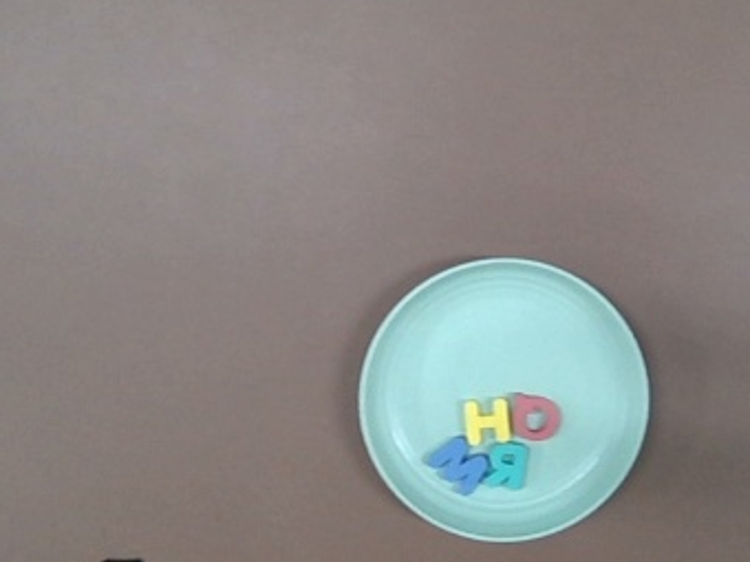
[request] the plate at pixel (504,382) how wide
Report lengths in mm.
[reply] 199 millimeters
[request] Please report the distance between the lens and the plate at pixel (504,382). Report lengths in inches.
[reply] 24 inches
